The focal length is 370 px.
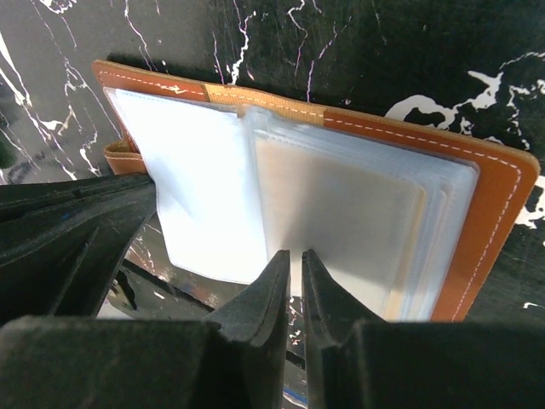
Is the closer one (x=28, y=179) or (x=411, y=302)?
(x=411, y=302)

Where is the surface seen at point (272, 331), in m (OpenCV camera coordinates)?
(0.000, 0.024, 0.069)

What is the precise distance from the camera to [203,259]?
193mm

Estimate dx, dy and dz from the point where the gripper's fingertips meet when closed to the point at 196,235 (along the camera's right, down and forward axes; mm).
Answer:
(-46, -6, 33)

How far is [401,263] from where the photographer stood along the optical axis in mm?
121

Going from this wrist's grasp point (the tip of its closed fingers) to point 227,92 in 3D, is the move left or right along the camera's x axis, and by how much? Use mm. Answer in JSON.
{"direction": "left", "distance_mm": 24}

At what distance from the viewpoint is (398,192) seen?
0.103 metres

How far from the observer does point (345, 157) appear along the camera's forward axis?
0.351ft

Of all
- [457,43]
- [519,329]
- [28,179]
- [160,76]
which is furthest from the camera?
[28,179]

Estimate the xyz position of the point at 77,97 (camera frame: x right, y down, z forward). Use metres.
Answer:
(-0.092, -0.051, 0.181)

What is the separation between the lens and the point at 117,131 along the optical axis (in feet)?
0.599

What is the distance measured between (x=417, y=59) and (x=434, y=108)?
0.014 m

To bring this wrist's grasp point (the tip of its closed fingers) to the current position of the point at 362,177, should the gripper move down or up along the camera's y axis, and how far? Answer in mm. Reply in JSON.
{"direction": "up", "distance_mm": 29}

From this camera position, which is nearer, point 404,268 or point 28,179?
point 404,268

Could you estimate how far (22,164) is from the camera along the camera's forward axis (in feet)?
0.923

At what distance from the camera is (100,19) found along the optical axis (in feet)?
0.452

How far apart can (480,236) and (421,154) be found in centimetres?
3.2

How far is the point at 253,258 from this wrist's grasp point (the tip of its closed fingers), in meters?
0.027

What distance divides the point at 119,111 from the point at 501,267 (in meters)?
0.154

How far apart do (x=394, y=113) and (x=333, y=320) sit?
59 millimetres

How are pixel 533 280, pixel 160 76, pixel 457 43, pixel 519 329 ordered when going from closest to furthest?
pixel 519 329 < pixel 457 43 < pixel 533 280 < pixel 160 76

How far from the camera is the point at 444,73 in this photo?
8.7 centimetres

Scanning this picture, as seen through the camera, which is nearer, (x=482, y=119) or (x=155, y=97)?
(x=482, y=119)

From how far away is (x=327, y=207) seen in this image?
4.85 inches

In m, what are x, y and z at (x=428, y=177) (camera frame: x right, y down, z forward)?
(0.041, -0.007, 0.095)

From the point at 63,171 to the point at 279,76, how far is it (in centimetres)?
19.7

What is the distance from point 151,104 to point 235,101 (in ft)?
0.120
